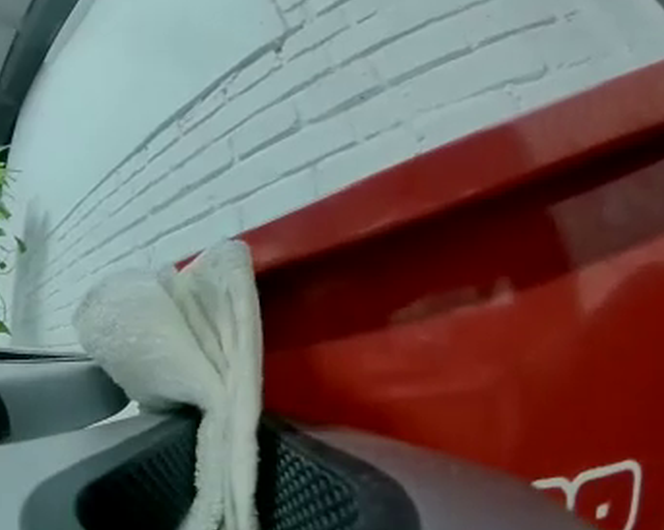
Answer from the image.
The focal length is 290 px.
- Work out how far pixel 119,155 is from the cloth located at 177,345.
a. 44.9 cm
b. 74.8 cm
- b
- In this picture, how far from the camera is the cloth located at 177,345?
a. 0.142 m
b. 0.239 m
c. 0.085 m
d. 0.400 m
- c
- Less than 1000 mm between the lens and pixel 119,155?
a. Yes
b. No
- a
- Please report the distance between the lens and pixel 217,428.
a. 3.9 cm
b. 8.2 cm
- b
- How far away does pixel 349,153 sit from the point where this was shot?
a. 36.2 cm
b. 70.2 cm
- a
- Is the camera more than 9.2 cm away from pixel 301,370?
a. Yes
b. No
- a
